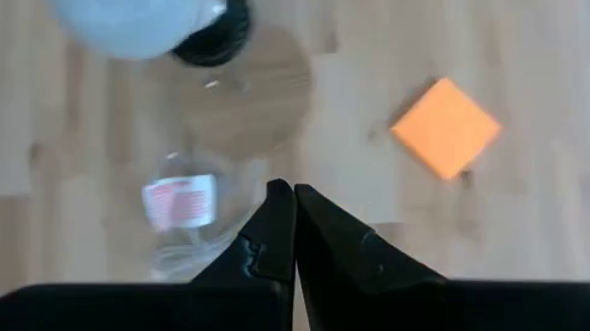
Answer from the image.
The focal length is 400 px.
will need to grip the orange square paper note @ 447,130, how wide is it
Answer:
7.8 centimeters
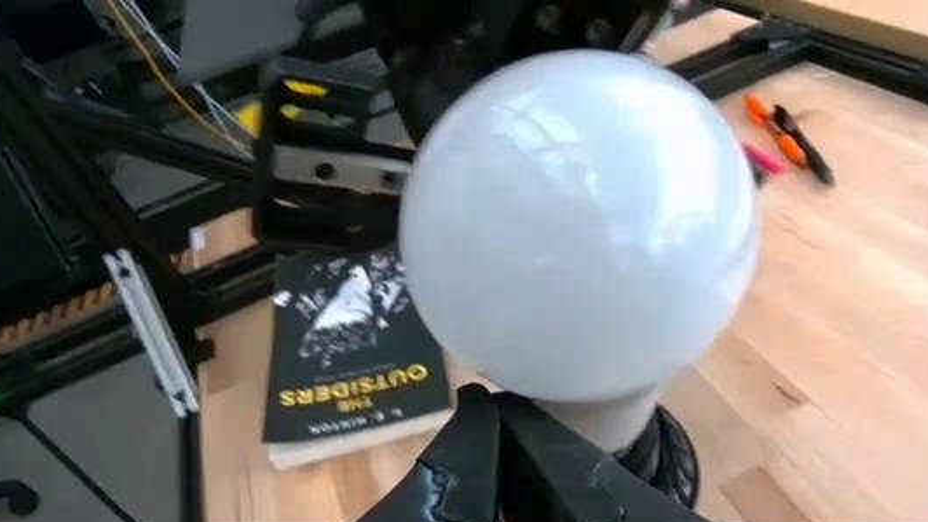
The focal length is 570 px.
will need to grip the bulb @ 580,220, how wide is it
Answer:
5.8 centimeters
